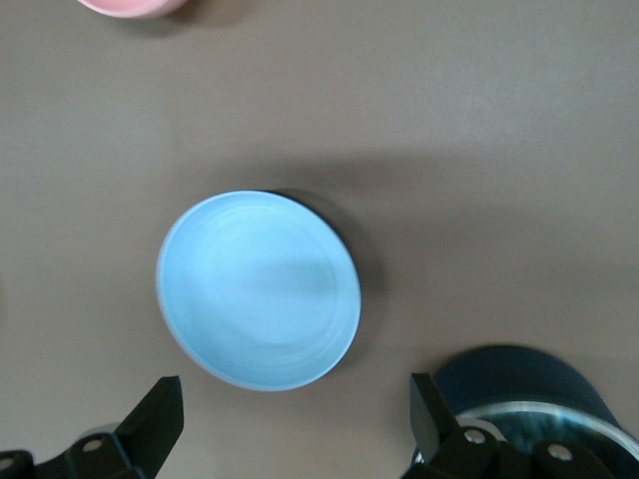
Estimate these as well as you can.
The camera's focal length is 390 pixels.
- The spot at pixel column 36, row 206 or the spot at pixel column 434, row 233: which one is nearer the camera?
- the spot at pixel column 434, row 233
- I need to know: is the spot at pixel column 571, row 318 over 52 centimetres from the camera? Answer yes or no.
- no
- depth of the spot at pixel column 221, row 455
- 45.8 centimetres
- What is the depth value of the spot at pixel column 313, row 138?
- 33.8 centimetres
